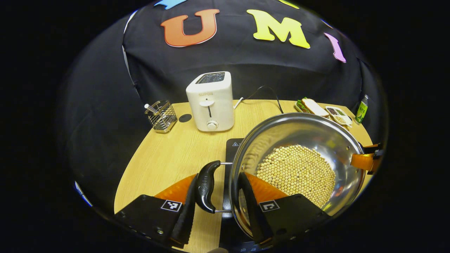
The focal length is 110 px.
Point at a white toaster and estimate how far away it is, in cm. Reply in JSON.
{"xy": [208, 90], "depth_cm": 24.0}
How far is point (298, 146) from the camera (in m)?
0.209
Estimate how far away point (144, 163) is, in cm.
24.6
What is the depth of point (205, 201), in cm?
9.1
